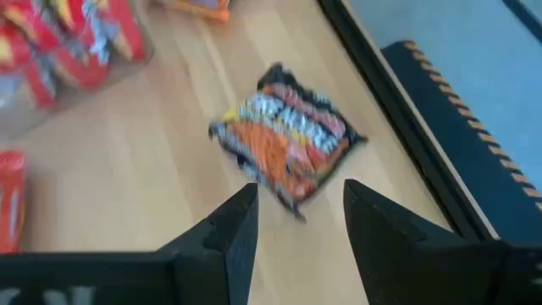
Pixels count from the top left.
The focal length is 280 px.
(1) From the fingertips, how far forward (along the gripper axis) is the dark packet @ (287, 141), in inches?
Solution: 7 inches.
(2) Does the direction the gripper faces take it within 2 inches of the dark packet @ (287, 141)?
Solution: Yes.
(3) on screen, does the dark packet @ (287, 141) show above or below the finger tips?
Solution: Above.
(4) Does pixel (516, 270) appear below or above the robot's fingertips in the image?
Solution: Below.
